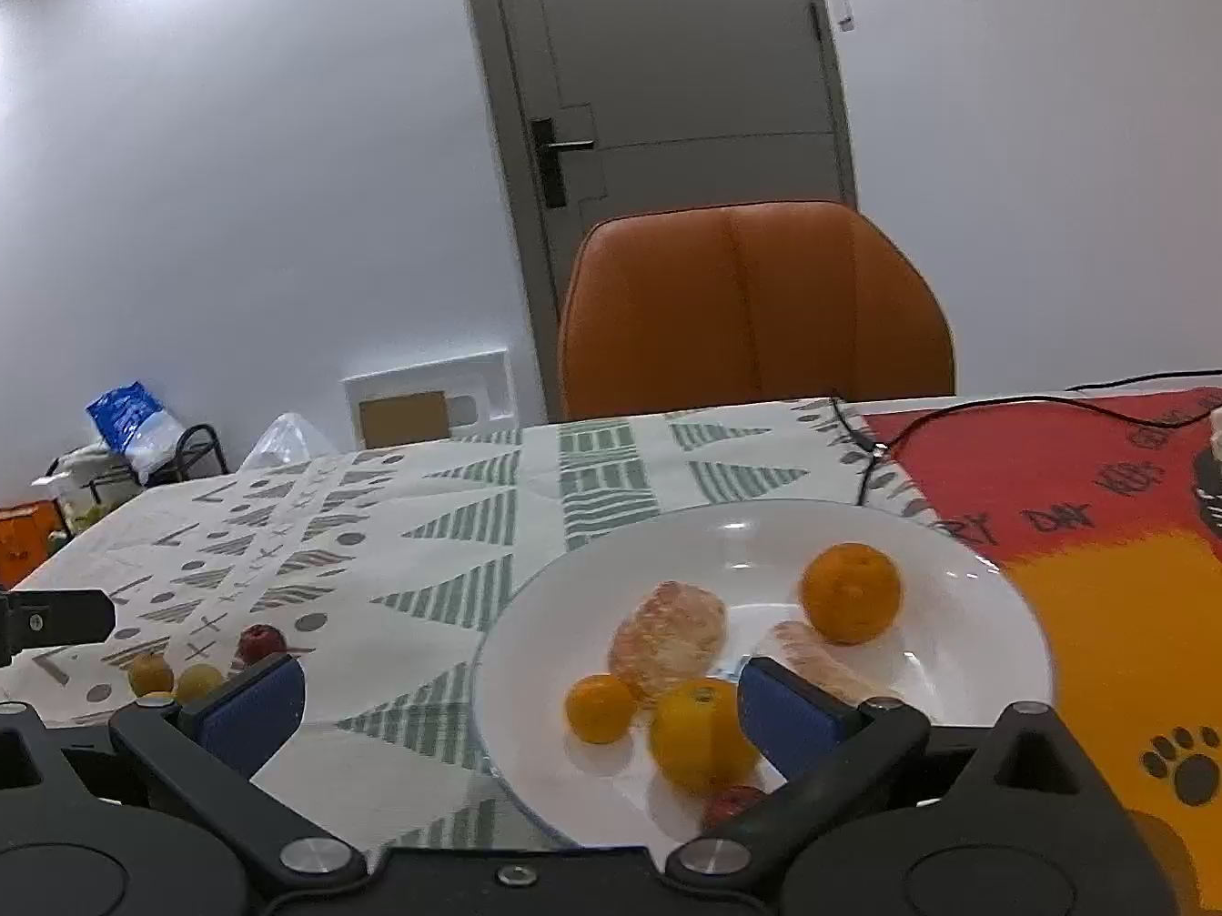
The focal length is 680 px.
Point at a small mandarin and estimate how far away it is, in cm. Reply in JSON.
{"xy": [599, 707], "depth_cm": 22.8}
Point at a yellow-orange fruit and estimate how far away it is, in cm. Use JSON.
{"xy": [701, 734], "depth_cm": 19.3}
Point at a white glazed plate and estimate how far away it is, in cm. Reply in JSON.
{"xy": [981, 625], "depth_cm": 20.8}
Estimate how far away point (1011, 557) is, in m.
0.29
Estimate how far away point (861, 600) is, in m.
0.24
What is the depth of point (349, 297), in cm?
174.1
